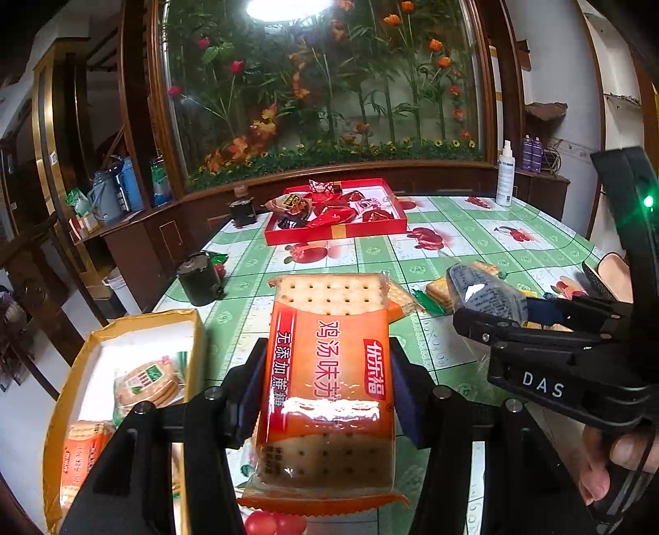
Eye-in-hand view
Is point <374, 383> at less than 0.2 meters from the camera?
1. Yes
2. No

1

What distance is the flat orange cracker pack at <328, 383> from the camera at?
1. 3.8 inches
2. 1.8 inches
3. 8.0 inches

1

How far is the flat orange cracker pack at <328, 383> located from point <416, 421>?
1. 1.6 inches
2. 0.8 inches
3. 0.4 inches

1

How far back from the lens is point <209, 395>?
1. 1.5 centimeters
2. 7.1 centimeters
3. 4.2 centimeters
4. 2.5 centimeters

2

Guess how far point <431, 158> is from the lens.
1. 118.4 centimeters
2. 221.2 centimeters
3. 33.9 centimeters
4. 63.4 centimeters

1

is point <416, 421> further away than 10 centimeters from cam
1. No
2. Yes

1

